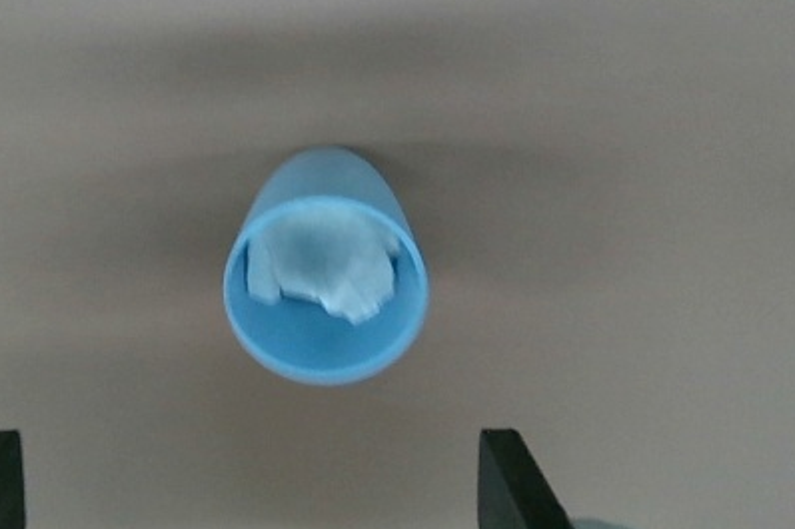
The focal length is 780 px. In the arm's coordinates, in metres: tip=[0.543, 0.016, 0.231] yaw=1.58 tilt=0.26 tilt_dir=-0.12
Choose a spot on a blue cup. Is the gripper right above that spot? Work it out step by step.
Blue cup: pixel (302, 344)
Where the gripper would land: (286, 196)
Offset right in the image ≈ 0.004 m
Offset up in the image ≈ -0.074 m
Image right, in the arm's axes = (cos(yaw), sin(yaw)) = (cos(1.58), sin(1.58)) = (-0.009, 1.000)
Image up, in the arm's axes = (-sin(yaw), cos(yaw)) = (-1.000, -0.009)
Move = offset right * image right + offset up * image up = 0.004 * (-0.009, 1.000) + (-0.074) * (-1.000, -0.009) = (0.074, 0.005) m
Target = tip + move = (0.543, 0.016) + (0.074, 0.005) = (0.617, 0.021) m
Distance to move = sqrt(0.074^2 + 0.005^2) = 0.074 m
Lined up (within 0.02 m)? 0.074 >= 0.02, so no
